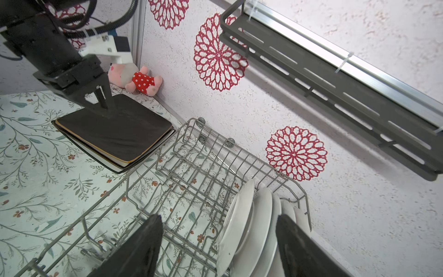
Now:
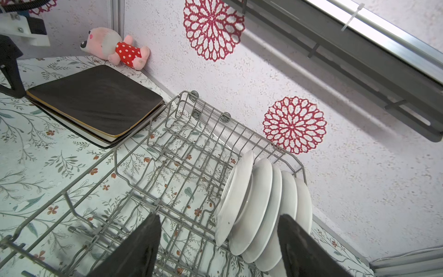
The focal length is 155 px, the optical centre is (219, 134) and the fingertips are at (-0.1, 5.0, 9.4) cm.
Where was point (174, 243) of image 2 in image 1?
[176, 270]
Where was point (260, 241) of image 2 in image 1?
[260, 272]
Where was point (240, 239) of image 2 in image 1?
[241, 270]
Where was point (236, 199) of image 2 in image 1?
[237, 228]
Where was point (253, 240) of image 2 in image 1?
[253, 271]
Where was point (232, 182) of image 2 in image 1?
[234, 211]
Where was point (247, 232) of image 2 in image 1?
[247, 263]
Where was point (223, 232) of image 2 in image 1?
[224, 261]
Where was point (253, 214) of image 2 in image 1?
[254, 244]
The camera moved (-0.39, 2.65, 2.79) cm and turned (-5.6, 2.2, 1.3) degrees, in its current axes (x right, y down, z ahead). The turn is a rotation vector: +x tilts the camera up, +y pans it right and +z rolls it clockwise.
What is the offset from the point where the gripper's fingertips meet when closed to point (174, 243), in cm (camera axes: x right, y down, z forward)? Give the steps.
Match in image 1: (176, 270)
Lens distortion: small
With the camera's turn undone = (176, 270) rotated by (5.6, -2.2, -1.3) degrees = (176, 247)
Parallax in y = 247 - 243 = 4 px, too small to triangulate
Estimated depth ≈ 29.2 cm
Right of the camera ≈ -8.5 cm
Down from the camera ≈ 19.3 cm
Offset = (right, down, depth) - fingertips = (-8.5, 19.3, 29.2) - (-0.1, 5.0, 9.4) = (-8.4, 14.3, 19.8) cm
Would closing now pinch that exact spot? no
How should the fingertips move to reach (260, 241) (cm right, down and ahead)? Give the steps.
Match in image 1: (260, 272)
Lens distortion: small
With the camera's turn undone = (260, 272) rotated by (5.6, -2.2, -1.3) degrees = (254, 245)
Parallax in x = 254 - 260 = -6 px, too small to triangulate
Estimated depth ≈ 23.7 cm
Right of the camera ≈ 6.2 cm
Down from the camera ≈ 15.3 cm
Offset = (right, down, depth) - fingertips = (6.2, 15.3, 23.7) - (-0.1, 5.0, 9.4) = (6.3, 10.3, 14.3) cm
Would closing now pinch that exact spot? no
